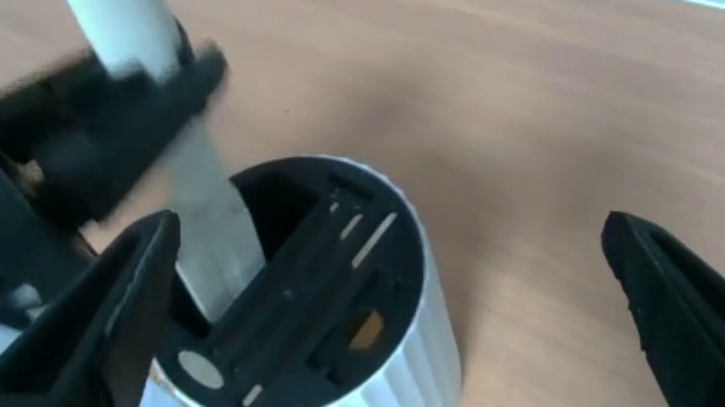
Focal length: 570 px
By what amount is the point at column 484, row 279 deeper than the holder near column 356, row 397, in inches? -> roughly 8.6 inches
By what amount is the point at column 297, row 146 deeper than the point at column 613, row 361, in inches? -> roughly 7.5 inches
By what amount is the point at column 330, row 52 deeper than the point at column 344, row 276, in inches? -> roughly 16.3 inches
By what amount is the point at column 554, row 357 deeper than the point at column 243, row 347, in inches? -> roughly 6.3 inches
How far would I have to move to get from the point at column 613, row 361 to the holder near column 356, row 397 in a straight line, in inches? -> roughly 9.9 inches
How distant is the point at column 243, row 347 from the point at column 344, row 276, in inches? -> roughly 2.3 inches
